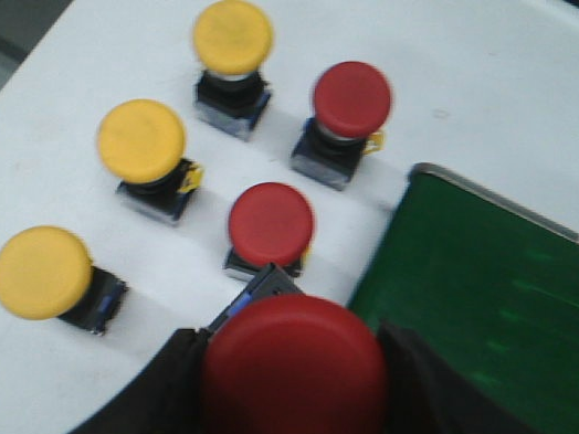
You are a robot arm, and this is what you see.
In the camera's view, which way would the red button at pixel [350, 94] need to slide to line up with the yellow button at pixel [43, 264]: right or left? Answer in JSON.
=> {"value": "left"}
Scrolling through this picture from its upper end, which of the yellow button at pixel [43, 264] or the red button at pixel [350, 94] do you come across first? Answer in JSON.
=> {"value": "the red button"}
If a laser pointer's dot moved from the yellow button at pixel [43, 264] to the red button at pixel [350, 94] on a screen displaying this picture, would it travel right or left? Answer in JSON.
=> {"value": "right"}
